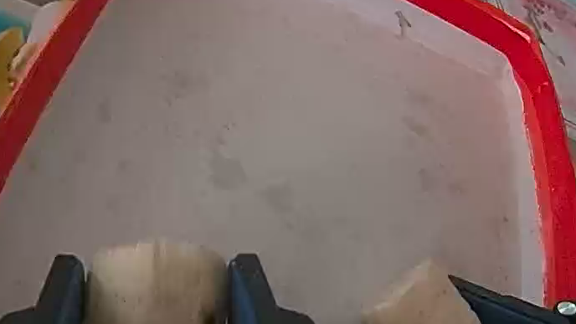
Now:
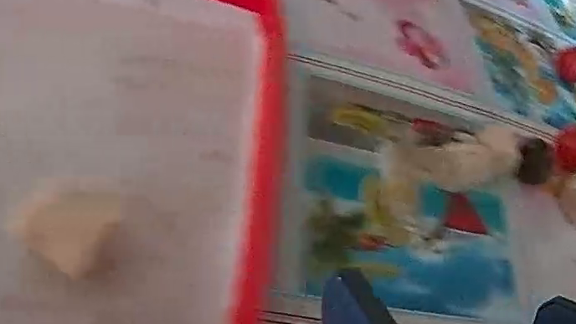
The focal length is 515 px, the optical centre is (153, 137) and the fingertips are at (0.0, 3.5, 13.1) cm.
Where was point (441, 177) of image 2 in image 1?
out of view
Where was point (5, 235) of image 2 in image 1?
[351, 323]
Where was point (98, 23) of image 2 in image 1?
[361, 46]
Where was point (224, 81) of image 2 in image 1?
[490, 132]
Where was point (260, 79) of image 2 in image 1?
[535, 137]
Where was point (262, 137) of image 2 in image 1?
[553, 207]
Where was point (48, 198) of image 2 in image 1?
[419, 285]
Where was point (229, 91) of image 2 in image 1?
[497, 145]
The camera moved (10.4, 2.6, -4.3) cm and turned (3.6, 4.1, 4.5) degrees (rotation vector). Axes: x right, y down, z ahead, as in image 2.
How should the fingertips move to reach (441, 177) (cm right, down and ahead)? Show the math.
In image 1: out of view, so can't triangulate
Depth by eye ≈ 23.9 cm
Right of the camera ≈ 15.1 cm
Down from the camera ≈ 2.1 cm
From the fingertips = (right, down, depth) − fingertips = (15.1, 2.1, 23.9) − (0.0, 3.5, 13.1) = (15.1, -1.4, 10.8) cm
Between the fingers? no
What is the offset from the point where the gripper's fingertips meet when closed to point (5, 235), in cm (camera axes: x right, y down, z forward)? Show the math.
In image 1: (351, 323)
Lens distortion: noticeable, but triangulation still works here
Corrected for the turn = (351, 323) rotated by (-3.6, -4.1, -4.5) degrees = (329, 340)
Shift in x = 329 − 5 = 324 px
Pixels from centre = 329 − 153 = 176 px
Depth = (focal length × move right − pixels from centre × move ahead) / shift = (515 × 10.4 − 176 × (-4.3)) / 324 = (5356 − (-756.8)) / 324 = 6112.8 / 324 = 18.9 cm
Right of the camera ≈ -5.7 cm
Down from the camera ≈ 3.8 cm
From the fingertips = (right, down, depth) − fingertips = (-5.7, 3.8, 18.9) − (0.0, 3.5, 13.1) = (-5.7, 0.3, 5.8) cm
Between the fingers? no
